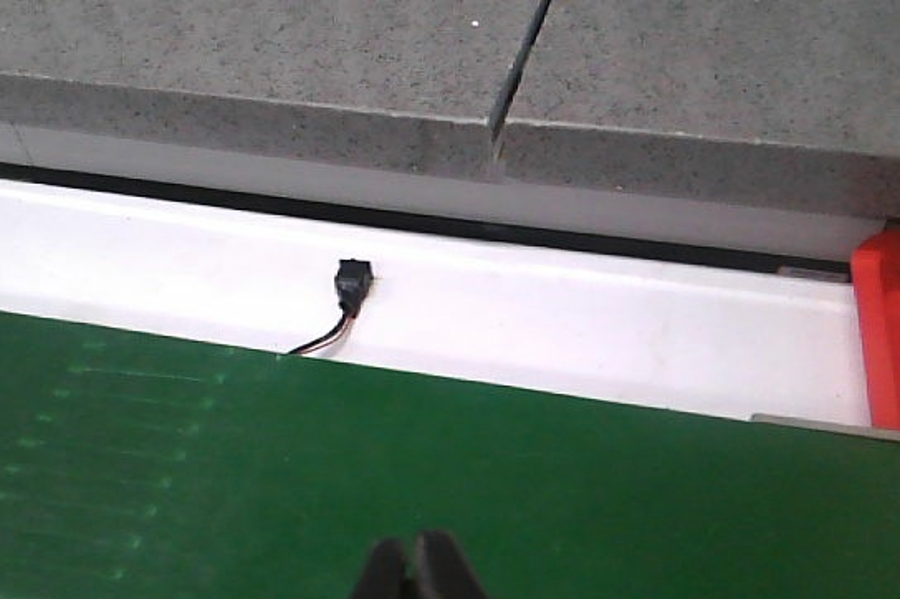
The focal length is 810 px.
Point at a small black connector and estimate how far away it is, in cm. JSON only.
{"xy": [353, 280], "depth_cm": 50.2}
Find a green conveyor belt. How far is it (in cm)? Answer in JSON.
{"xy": [725, 583], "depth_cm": 30.3}
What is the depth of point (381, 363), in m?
0.480
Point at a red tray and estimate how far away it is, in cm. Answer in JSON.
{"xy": [897, 263], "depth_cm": 46.3}
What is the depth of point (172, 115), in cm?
52.5
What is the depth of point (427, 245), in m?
0.542
